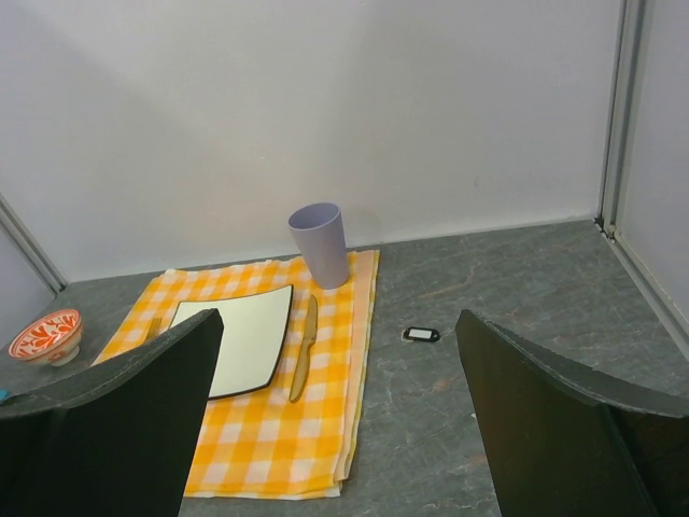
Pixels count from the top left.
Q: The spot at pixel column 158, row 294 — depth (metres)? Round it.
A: 0.81 metres
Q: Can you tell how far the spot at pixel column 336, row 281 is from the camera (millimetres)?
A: 703 millimetres
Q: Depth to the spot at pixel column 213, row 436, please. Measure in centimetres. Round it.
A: 51 centimetres
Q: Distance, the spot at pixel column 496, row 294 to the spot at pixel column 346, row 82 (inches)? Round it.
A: 16 inches
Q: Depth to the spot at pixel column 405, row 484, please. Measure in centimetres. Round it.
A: 42 centimetres
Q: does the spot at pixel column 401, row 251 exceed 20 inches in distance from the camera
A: yes
